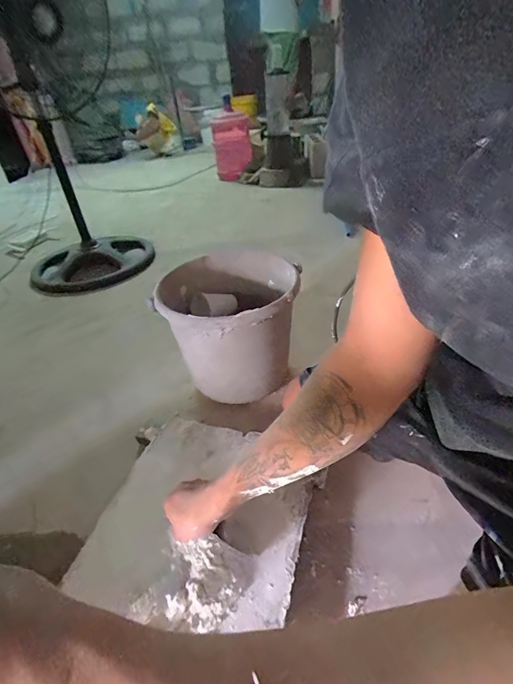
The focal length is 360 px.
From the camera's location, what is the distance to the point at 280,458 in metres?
0.380

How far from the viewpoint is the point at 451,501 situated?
0.566 meters

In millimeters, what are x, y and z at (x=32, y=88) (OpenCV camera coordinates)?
(-794, -897, 1266)

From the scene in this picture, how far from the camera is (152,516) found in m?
0.568

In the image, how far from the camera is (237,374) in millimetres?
695

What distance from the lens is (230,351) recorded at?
65.6 cm

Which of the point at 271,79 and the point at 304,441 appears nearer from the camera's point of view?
the point at 304,441

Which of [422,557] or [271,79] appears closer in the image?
[422,557]

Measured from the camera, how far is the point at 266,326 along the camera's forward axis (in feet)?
2.126

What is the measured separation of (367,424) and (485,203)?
25.8cm

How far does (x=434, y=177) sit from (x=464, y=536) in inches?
22.75

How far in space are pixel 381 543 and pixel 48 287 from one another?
4.155ft

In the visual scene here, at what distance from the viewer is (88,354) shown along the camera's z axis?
3.551 ft

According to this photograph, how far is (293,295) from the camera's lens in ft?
2.140

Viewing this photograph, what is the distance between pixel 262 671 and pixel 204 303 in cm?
70.3

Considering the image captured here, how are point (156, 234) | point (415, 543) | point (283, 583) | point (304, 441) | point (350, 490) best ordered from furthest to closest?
point (156, 234)
point (350, 490)
point (415, 543)
point (283, 583)
point (304, 441)

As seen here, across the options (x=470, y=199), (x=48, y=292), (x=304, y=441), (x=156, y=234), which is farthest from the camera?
(x=156, y=234)

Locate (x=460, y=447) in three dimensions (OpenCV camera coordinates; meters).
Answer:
(0.211, 0.109, 0.370)

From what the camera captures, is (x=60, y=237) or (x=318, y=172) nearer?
(x=60, y=237)

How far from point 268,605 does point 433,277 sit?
48.2cm

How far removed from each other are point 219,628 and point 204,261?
64.3 centimetres

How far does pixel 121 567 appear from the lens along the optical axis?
20.31 inches

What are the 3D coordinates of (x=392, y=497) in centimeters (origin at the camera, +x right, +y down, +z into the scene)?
(22.2, 25.4, 58.5)
